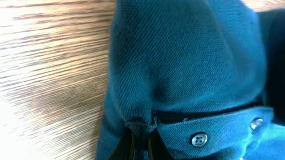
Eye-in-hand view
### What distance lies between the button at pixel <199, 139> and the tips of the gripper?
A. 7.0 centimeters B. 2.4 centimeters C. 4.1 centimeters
C

